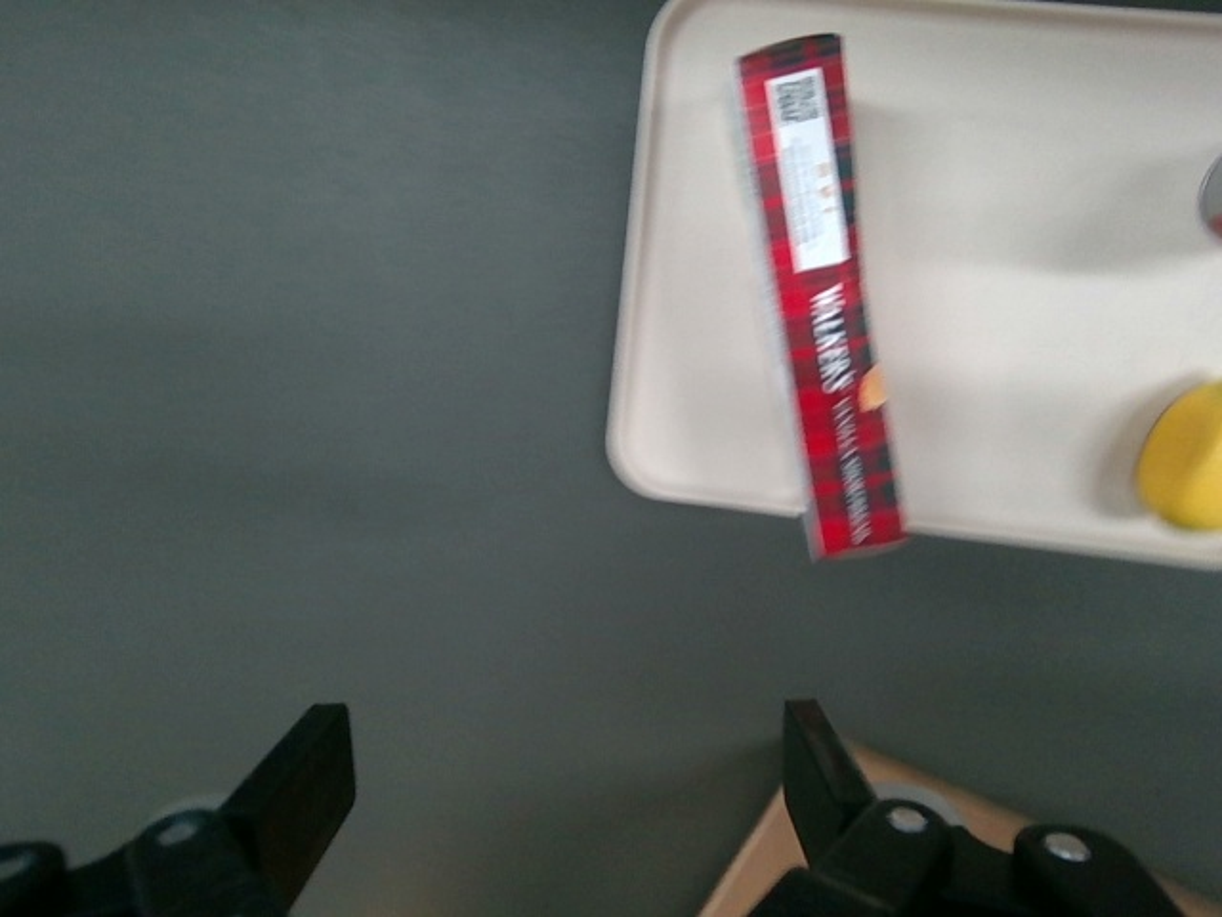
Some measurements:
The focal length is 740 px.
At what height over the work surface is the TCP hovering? 27.7cm
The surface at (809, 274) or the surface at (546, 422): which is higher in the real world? The surface at (809, 274)
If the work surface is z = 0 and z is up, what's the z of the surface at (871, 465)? 10.9cm
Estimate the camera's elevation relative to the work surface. 41.4cm
